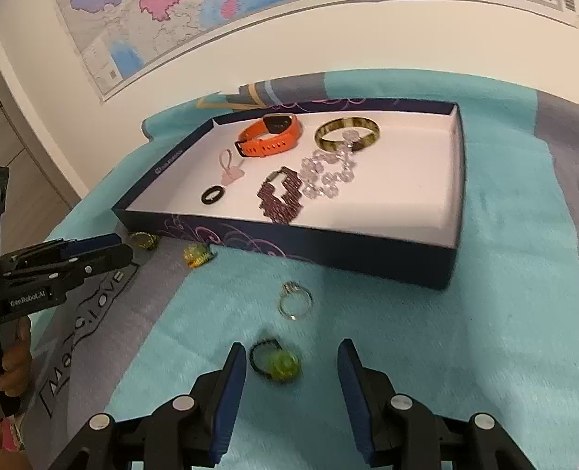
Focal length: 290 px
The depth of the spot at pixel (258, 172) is 25.8 cm.
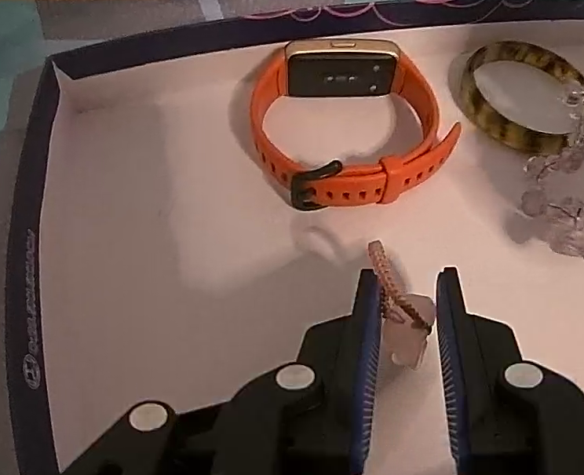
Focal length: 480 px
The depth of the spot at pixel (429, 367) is 13.3 cm.
